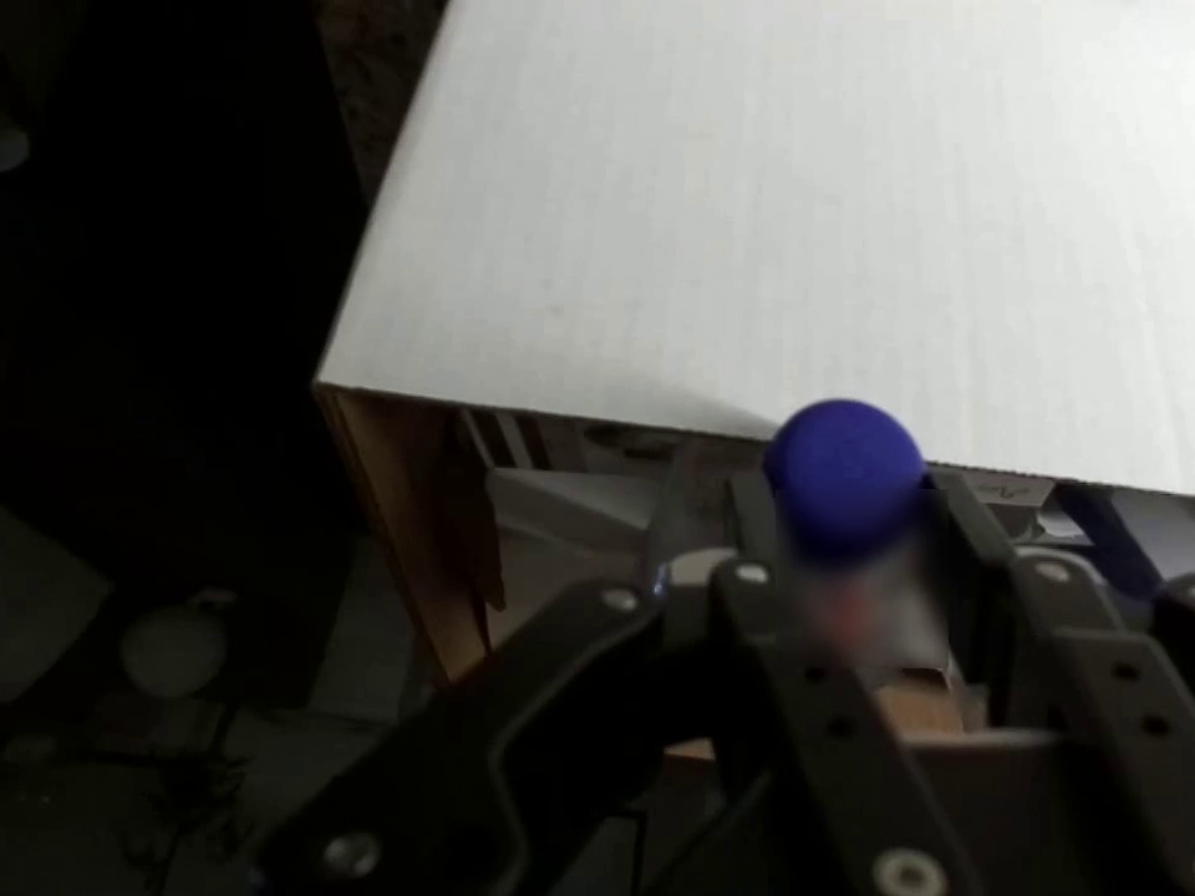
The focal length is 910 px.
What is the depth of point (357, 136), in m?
0.464
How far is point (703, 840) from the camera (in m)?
0.084
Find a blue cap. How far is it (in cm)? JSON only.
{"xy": [847, 468], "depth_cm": 16.1}
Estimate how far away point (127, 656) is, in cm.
264.0
